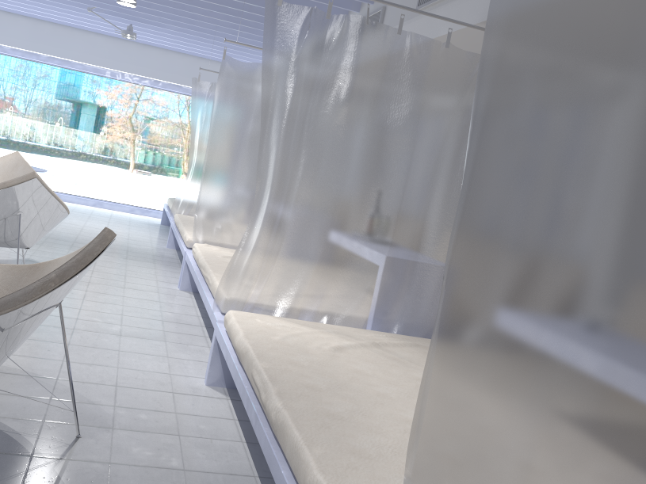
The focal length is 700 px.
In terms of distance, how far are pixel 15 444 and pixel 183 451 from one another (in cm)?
58

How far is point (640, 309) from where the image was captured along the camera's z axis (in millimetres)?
1310

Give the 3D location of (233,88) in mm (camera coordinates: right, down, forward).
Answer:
(-695, -1193, 5396)

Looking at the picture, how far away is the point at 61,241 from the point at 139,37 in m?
4.06

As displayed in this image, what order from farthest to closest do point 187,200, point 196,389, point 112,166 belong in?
point 112,166 > point 187,200 > point 196,389

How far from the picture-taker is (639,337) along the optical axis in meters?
1.32

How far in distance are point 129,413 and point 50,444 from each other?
1.48 ft

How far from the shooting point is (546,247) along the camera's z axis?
126 cm

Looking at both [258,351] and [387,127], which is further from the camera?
[387,127]

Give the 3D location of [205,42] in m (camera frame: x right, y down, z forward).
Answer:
(-1.48, -2.52, 8.75)

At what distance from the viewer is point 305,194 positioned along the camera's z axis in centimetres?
342

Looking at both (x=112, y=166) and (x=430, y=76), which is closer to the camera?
(x=430, y=76)

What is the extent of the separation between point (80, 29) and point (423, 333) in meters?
7.96

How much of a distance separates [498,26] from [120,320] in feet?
11.5

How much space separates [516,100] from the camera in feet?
3.90

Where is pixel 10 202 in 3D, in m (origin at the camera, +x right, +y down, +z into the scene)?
(-1.97, -0.25, 4.36)

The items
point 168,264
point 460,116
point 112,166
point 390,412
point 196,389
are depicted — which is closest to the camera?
point 390,412

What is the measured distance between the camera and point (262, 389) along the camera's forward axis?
89.6 inches

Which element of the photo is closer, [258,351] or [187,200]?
[258,351]

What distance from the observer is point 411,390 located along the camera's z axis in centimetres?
251

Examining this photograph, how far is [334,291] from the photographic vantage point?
355cm

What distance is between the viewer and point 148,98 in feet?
38.5

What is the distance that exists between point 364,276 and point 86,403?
1.44 meters
